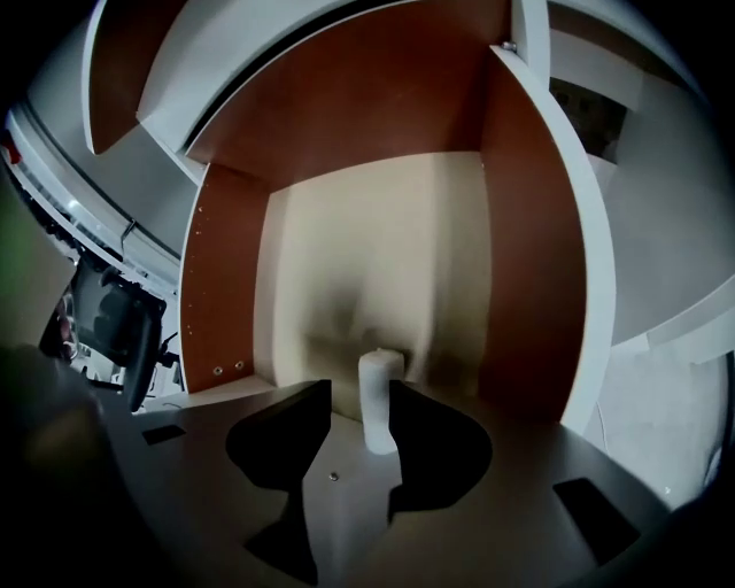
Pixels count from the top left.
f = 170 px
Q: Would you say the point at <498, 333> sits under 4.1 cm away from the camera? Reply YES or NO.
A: NO
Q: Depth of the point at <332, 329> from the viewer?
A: 16.9 cm
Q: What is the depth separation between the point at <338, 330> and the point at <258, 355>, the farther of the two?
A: 4.5 cm
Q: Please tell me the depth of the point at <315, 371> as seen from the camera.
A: 17.5 cm
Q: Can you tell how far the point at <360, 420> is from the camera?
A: 15.4 cm
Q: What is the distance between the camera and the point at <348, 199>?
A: 16.9 cm
